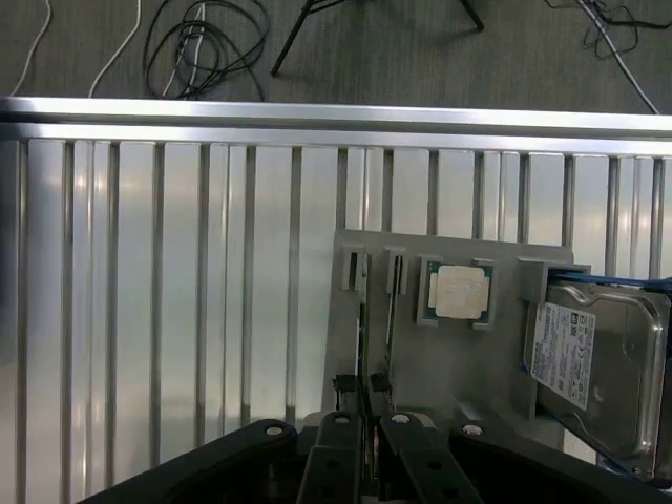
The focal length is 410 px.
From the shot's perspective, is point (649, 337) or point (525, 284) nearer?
point (649, 337)

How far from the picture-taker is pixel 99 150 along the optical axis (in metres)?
0.358

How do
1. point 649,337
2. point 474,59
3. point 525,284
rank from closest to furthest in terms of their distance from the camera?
point 649,337
point 525,284
point 474,59

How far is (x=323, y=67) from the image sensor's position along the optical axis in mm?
1202

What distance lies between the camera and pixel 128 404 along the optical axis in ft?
1.183

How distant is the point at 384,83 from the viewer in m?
1.199

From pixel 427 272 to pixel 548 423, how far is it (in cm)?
17.3

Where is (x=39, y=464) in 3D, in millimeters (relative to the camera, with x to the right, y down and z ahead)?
(-259, 182, 359)

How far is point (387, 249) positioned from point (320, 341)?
0.098 metres

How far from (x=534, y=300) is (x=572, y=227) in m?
0.086

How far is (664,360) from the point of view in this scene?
0.687 ft

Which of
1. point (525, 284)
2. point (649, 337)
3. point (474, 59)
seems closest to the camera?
point (649, 337)

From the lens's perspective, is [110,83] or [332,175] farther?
[110,83]

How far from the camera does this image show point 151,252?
14.13 inches

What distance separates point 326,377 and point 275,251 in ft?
0.383

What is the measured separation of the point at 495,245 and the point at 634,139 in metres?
0.164

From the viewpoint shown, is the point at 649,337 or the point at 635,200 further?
the point at 635,200

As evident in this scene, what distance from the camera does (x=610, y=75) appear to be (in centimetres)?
121.3

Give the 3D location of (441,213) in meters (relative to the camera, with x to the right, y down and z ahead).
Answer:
(0.093, -0.038, 0.359)

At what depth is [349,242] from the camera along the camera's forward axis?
354 mm

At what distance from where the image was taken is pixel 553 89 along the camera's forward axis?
47.41 inches

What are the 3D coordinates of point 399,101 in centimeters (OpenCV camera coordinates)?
(18.8, -45.3, 119.8)

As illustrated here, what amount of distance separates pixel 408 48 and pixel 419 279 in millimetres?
1068
